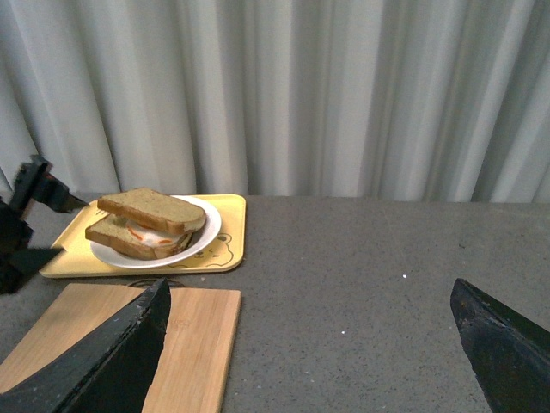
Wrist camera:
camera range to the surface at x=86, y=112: 25 inches
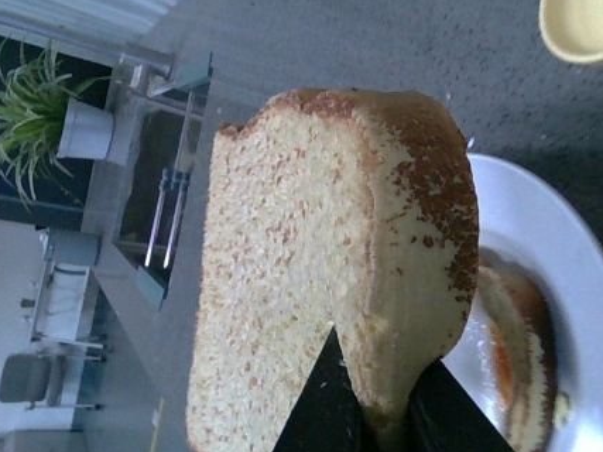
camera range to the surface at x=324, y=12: 20 inches
